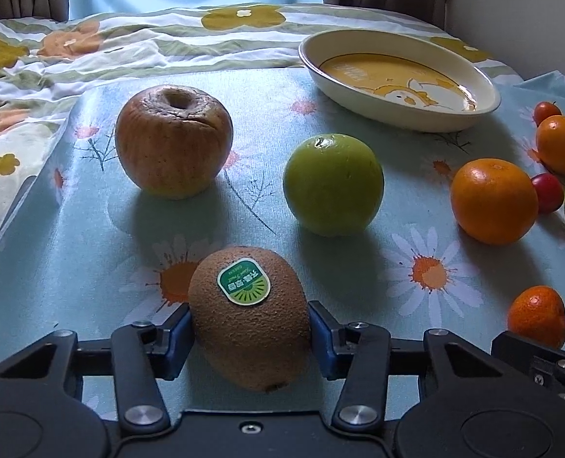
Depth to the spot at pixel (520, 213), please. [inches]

7in.

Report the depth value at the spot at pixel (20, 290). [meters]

0.15m.

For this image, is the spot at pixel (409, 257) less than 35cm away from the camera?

Yes.

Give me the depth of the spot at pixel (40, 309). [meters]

0.16m.

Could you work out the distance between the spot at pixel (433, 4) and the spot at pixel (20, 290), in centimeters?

172cm.

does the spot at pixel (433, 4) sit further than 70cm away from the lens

Yes.

